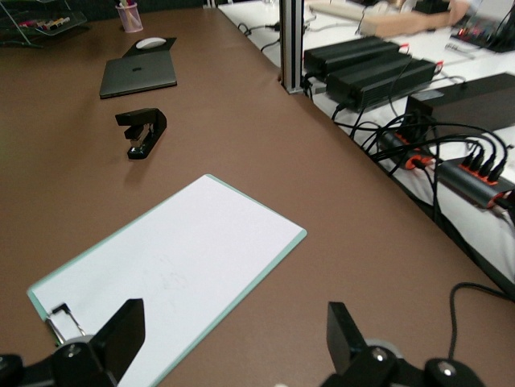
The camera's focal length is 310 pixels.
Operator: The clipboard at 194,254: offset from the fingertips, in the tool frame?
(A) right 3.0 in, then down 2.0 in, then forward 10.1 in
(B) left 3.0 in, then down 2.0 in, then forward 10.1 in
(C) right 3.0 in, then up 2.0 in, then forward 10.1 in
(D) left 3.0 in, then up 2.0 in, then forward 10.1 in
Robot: (B) left 3.0 in, then down 2.0 in, then forward 10.1 in
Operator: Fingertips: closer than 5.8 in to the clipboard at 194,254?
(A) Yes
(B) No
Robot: (B) No
